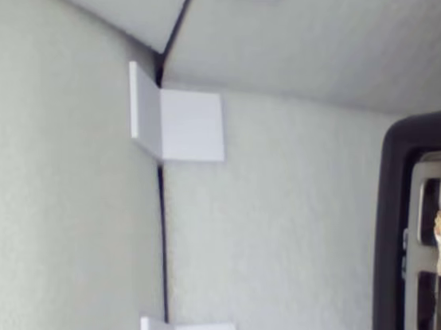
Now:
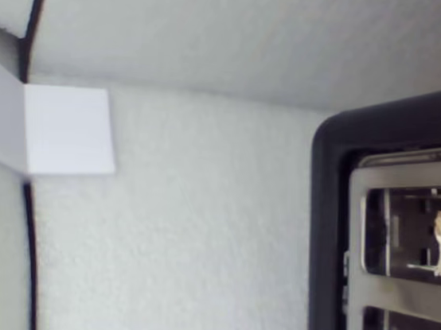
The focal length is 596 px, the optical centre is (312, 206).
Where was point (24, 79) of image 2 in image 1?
[159, 85]
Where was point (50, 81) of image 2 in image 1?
[178, 86]
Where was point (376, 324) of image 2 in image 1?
[428, 287]
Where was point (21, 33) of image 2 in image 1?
[161, 50]
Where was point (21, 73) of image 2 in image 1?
[157, 80]
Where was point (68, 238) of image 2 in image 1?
[190, 209]
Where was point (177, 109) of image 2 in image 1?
[272, 110]
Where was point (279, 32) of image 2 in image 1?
[359, 49]
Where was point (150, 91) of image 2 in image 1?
[251, 96]
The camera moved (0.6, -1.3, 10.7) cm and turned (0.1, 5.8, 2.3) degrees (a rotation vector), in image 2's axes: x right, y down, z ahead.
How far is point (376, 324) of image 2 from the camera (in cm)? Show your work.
Same point in image 1: (428, 287)
Lens distortion: small
Without the rotation = (428, 287) rotated by (-0.1, -5.8, -2.3) degrees = (370, 283)
Disparity in y = 283 − 324 = -41 px
Pixels from centre = 283 − 206 = 77 px
Depth = (focal length × move down − pixels from centre × move ahead) ÷ disparity = (596 × (-1.3) − 77 × 10.7) ÷ (-41) = (-774.8 − 823.9) ÷ (-41) = -1598.7 ÷ (-41) = 39.0 cm
